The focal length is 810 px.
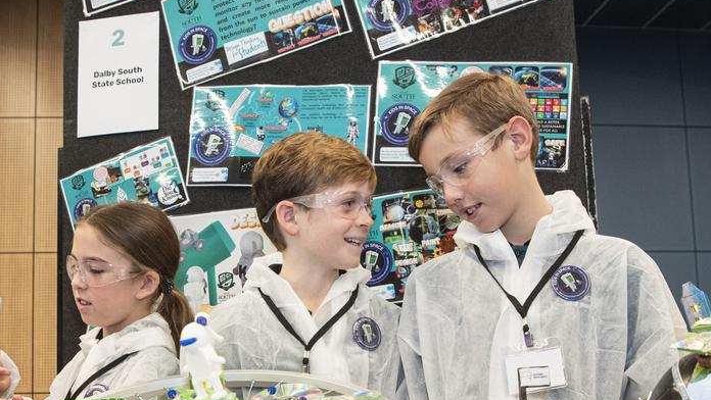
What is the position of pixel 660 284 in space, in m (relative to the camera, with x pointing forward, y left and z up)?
(1.89, -0.69, -0.19)

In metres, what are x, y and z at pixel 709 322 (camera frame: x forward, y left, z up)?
(1.14, -0.49, -0.17)

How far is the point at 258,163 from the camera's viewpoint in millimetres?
2086

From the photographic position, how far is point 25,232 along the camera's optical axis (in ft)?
17.4

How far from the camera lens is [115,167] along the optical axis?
96.4 inches

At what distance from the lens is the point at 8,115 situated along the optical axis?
5.41 m

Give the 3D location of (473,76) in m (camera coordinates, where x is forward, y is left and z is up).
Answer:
(2.08, -0.29, 0.31)

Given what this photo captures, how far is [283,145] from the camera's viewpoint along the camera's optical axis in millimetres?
2065

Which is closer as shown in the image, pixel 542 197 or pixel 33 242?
pixel 542 197

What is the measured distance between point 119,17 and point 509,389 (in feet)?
5.45

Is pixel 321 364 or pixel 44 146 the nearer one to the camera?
pixel 321 364

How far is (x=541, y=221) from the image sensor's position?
6.25 feet

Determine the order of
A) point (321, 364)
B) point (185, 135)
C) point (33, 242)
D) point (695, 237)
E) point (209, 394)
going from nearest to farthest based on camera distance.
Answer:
point (209, 394)
point (321, 364)
point (185, 135)
point (33, 242)
point (695, 237)

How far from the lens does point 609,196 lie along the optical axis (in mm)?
6822

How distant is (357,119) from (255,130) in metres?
0.31

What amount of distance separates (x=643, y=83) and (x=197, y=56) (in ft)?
17.7

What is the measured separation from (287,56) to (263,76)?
10cm

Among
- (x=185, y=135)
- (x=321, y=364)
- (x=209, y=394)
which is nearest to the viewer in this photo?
(x=209, y=394)

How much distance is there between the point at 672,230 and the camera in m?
6.82

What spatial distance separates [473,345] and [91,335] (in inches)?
40.3

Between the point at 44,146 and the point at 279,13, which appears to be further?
the point at 44,146

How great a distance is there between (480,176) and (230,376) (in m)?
0.85

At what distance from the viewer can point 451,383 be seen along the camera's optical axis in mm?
1853
